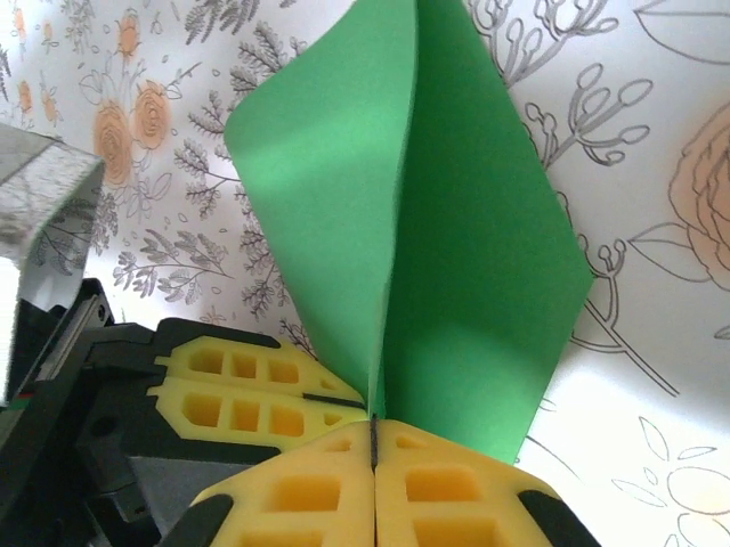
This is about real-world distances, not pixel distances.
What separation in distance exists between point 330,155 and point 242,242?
5.9 cm

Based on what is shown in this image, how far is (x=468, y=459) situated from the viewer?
0.236 feet

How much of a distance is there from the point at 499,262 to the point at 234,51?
0.405ft

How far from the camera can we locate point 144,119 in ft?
0.67

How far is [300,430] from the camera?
0.423ft

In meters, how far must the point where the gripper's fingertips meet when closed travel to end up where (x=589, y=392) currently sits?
0.05

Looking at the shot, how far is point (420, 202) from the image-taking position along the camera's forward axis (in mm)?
119

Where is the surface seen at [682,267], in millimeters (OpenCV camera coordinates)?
(65, -1, 91)

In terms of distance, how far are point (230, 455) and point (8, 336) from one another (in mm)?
55

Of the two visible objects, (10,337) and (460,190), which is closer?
(10,337)

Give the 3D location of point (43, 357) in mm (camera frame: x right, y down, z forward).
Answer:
(-94, 24, 128)

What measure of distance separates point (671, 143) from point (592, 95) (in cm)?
1.9

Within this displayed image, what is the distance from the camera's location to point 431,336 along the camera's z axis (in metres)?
0.12

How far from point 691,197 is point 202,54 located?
0.554 feet

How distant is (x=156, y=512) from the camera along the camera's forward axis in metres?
0.11

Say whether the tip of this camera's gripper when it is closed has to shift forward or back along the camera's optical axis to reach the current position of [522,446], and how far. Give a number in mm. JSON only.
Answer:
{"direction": "forward", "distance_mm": 26}

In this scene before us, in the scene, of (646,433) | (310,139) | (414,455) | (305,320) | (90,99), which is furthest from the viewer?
(90,99)

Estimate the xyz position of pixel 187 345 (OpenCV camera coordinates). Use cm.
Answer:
(-5.6, 2.3, 13.8)

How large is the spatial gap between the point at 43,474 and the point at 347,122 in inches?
4.56

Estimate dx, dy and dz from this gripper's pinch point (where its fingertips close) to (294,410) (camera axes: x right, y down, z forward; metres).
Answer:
(-0.023, 0.005, 0.037)

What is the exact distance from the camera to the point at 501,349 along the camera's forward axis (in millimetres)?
112

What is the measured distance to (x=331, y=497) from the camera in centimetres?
7.1

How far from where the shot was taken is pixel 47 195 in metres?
0.08

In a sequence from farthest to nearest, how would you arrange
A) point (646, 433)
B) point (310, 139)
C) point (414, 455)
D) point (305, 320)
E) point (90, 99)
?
1. point (90, 99)
2. point (305, 320)
3. point (310, 139)
4. point (646, 433)
5. point (414, 455)

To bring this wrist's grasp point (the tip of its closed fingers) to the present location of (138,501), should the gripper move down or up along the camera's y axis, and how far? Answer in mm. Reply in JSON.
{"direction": "down", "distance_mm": 26}

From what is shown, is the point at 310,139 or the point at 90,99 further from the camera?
the point at 90,99

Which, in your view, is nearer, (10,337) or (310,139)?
(10,337)
